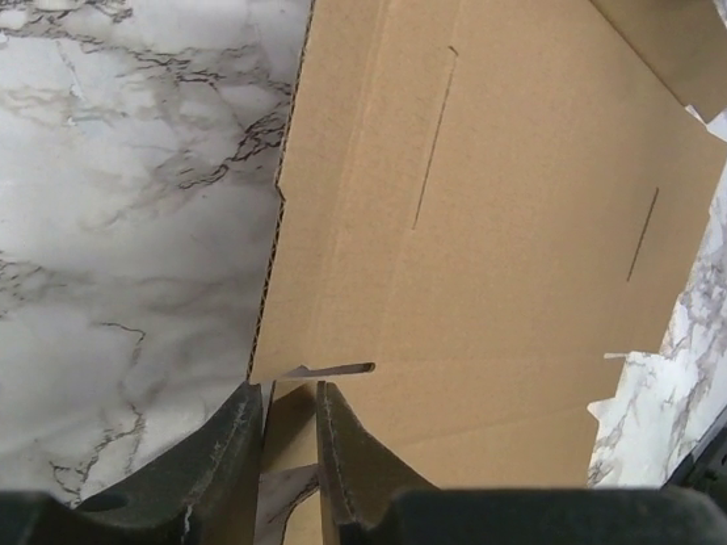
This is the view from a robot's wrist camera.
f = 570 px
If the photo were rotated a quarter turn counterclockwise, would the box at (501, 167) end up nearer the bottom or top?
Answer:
top
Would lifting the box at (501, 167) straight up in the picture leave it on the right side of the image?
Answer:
yes
